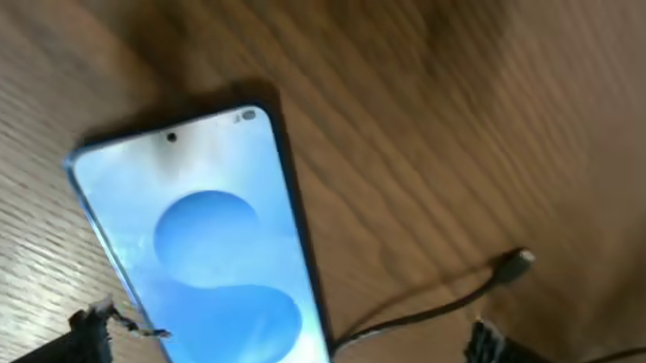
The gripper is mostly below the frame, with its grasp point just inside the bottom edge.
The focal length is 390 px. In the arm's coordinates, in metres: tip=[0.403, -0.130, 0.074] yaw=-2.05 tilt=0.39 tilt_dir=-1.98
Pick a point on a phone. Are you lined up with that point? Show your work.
Phone: at (210, 261)
Where the gripper would land: (225, 226)
Gap right in the image ≈ -0.007 m
Gap up in the image ≈ -0.016 m
Image right, in the arm's axes = (cos(yaw), sin(yaw)) = (cos(-2.05), sin(-2.05)) = (-0.461, -0.887)
Image up, in the arm's axes = (-sin(yaw), cos(yaw)) = (0.887, -0.461)
Move = gap right · image right + gap up · image up = -0.007 · (-0.461, -0.887) + (-0.016) · (0.887, -0.461) = (-0.011, 0.014) m
Goal = tip + move = (0.403, -0.130) + (-0.011, 0.014) = (0.392, -0.116) m
Length of the move = √((-0.011)² + 0.014²) = 0.018 m
Lined up (within 0.02 m)? 0.018 < 0.02, so yes
